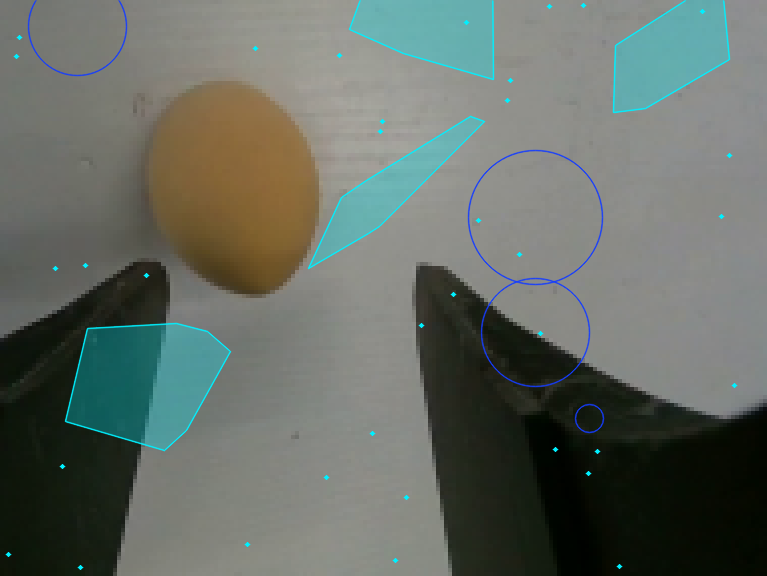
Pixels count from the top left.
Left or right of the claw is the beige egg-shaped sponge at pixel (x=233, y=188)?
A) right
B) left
B
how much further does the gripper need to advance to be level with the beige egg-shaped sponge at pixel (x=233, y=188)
1.6 cm
